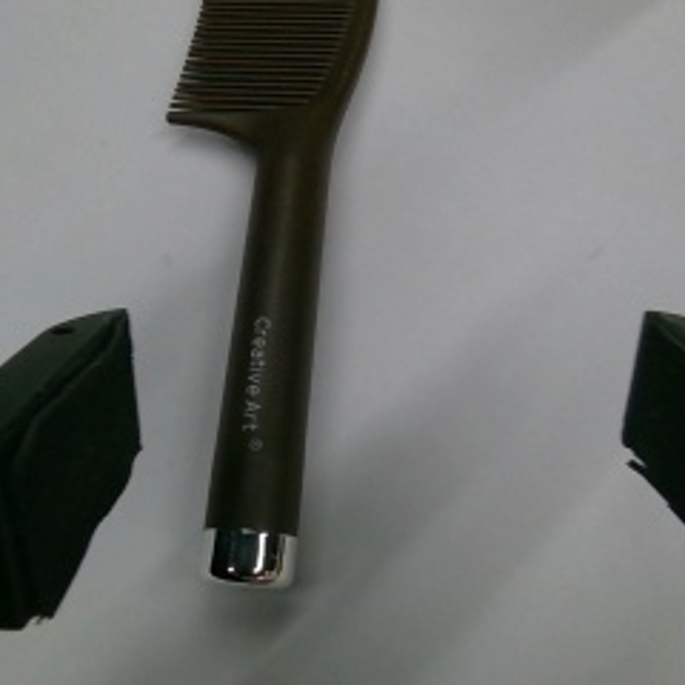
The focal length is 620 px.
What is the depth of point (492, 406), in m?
0.149
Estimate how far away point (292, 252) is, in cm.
14.3
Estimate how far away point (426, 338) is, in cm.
15.4
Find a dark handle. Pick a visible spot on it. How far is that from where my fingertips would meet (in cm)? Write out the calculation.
Where the fingertips would meet: pixel (398, 353), depth ≈ 11.2 cm
Dark handle: pixel (264, 406), depth ≈ 12.7 cm
Ahead = object depth - fingertip depth = 12.7 - 11.2 = 1.5 cm
Right of the fingertips ≈ -2.6 cm
Down from the fingertips ≈ 1.1 cm
Distance = √(ahead² + right² + down²) = √(1.5² + (-2.6)² + 1.1²) = 3.2 cm
